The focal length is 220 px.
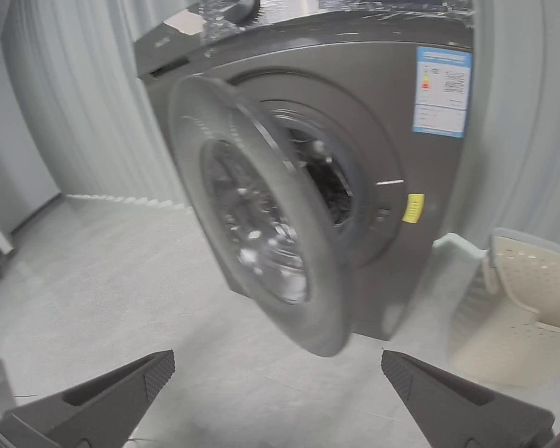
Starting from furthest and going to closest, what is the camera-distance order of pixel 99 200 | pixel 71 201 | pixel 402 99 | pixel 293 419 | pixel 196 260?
pixel 71 201 → pixel 99 200 → pixel 196 260 → pixel 293 419 → pixel 402 99

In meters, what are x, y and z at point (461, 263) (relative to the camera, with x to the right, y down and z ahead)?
(0.774, 0.154, 0.778)

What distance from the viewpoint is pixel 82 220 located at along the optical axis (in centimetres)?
174.1

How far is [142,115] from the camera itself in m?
1.131

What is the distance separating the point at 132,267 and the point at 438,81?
54.34 inches

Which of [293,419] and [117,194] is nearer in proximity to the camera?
[293,419]

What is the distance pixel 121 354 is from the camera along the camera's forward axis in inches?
25.60

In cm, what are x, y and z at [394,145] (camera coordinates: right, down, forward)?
(16.3, -11.5, 29.3)

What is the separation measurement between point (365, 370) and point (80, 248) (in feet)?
6.417

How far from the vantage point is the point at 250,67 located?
0.304m

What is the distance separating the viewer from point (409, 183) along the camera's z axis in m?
0.313

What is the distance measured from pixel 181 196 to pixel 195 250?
0.521 m

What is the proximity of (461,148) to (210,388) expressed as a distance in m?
0.812

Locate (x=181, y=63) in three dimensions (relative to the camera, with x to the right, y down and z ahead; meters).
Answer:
(-0.177, -0.299, 0.340)

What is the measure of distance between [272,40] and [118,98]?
4.689 ft

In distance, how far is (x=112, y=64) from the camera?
3.181ft

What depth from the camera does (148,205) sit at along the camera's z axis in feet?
5.463

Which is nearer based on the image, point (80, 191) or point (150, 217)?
point (150, 217)

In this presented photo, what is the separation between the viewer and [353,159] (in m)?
0.339

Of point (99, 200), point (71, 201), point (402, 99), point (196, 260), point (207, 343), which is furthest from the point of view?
point (71, 201)

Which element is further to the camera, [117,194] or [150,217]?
[117,194]

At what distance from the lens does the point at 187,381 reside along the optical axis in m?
0.569

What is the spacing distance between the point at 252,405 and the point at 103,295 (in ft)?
3.088
